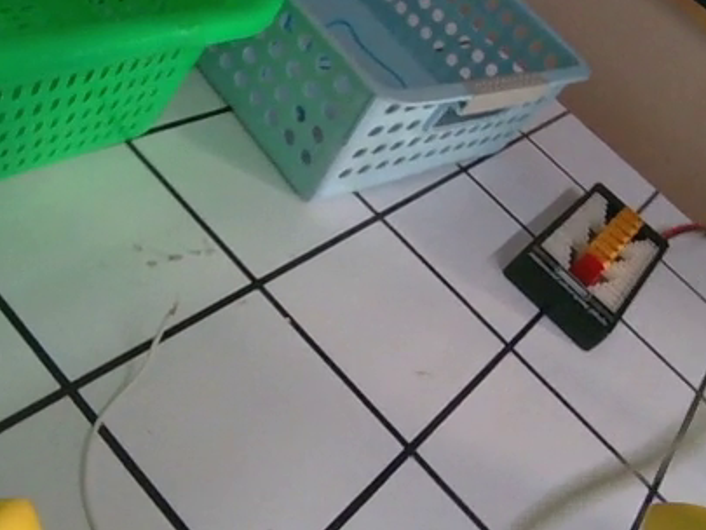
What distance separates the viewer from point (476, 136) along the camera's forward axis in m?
0.435

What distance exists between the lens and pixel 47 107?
0.815 ft

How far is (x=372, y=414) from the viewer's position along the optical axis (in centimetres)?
29.7

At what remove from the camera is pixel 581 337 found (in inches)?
15.50

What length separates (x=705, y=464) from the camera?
0.381 metres

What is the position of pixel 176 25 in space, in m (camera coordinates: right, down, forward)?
(-0.061, -0.083, 0.240)

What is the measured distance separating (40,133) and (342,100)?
0.432 ft

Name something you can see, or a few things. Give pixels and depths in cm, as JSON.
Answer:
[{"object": "pale blue basket", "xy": [384, 56], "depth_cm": 50.1}]

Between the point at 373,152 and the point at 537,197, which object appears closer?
the point at 373,152

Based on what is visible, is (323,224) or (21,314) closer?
(21,314)

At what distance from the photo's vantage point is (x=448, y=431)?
0.312 m

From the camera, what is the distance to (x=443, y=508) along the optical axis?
28.4 cm

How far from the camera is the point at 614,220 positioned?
45.8 centimetres

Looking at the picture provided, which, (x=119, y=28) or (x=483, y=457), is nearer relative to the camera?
(x=119, y=28)

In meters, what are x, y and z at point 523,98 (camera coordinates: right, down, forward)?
(0.096, -0.094, 0.394)

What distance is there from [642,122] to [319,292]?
17.10 inches

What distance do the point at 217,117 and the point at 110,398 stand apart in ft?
0.604

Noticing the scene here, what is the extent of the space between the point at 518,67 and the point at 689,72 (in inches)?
8.56
